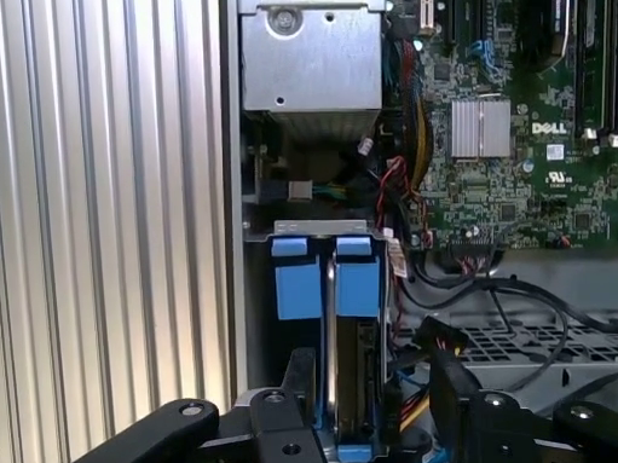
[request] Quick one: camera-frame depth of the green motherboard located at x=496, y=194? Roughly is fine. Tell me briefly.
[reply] 358 millimetres from the camera.
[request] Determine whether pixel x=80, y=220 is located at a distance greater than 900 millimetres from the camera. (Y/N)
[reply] N.
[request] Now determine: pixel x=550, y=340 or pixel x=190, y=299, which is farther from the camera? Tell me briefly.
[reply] Pixel x=190, y=299, I'd say.
